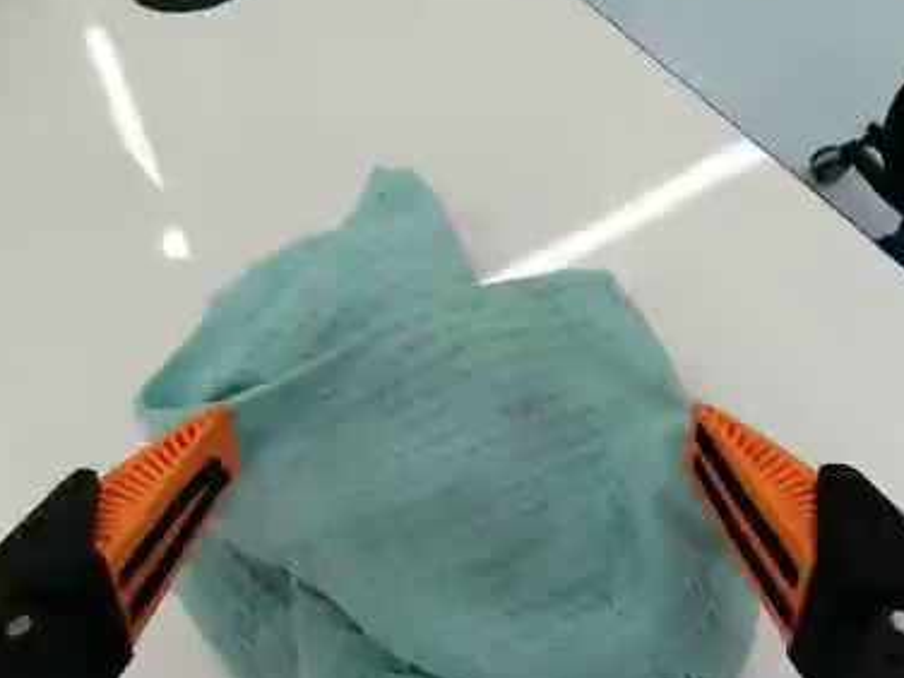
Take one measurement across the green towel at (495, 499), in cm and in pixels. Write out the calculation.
Physical span ≈ 18.0 cm
Endpoints: (220, 649), (683, 397)
Span in pixels = √((683 − 220)² + (649 − 397)²) = 527 px
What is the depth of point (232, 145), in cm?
30.3
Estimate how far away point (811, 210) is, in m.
0.268
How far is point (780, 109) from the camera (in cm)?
132.1
